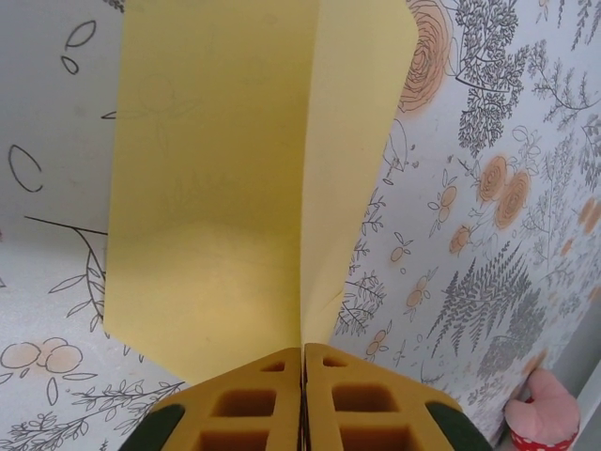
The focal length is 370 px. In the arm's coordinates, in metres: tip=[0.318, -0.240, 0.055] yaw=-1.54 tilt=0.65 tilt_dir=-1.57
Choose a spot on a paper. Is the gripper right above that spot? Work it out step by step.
Paper: pixel (211, 163)
Where the gripper would land: (226, 285)
Offset right in the picture: about 0.000 m
Offset up in the picture: about 0.043 m
Picture right, in the arm's axes = (cos(yaw), sin(yaw)) = (cos(-1.54), sin(-1.54)) = (0.031, -1.000)
Picture up, in the arm's axes = (-sin(yaw), cos(yaw)) = (1.000, 0.031)
Move = offset right * picture right + offset up * picture up = 0.000 * (0.031, -1.000) + 0.043 * (1.000, 0.031) = (0.043, 0.001) m
New position = tip + move = (0.318, -0.240) + (0.043, 0.001) = (0.361, -0.239) m
Distance to move = sqrt(0.043^2 + 0.001^2) = 0.043 m
Lined up (within 0.02 m)? 0.043 >= 0.02, so no
